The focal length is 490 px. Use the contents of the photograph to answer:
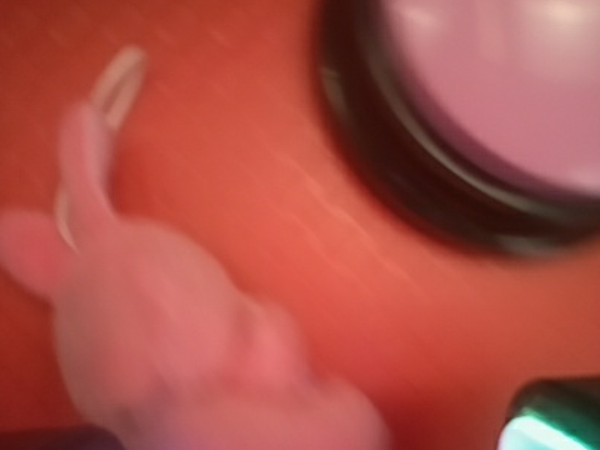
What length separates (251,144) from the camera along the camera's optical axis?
11.2 cm

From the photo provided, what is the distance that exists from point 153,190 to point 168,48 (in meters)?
0.03

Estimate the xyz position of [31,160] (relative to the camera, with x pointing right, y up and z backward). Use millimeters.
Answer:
(-59, 14, -110)

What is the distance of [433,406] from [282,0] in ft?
0.32

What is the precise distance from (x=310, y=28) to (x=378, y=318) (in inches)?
2.66

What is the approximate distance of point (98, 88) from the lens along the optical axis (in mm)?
113

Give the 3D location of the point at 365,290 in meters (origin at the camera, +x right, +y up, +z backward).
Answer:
(0.014, -0.014, -0.107)

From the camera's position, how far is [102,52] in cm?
11.4

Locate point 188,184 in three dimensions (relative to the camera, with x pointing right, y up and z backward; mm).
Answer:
(-24, 9, -110)

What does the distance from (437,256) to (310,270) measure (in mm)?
29

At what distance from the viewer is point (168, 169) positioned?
0.11m

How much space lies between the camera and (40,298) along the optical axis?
4.07 inches

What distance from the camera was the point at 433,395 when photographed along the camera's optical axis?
0.342 feet

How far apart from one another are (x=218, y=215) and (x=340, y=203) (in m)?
0.03

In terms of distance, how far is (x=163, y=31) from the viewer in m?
0.12

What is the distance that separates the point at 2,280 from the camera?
4.12 inches

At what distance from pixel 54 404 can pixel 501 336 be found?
99 mm

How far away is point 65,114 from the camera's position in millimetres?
111
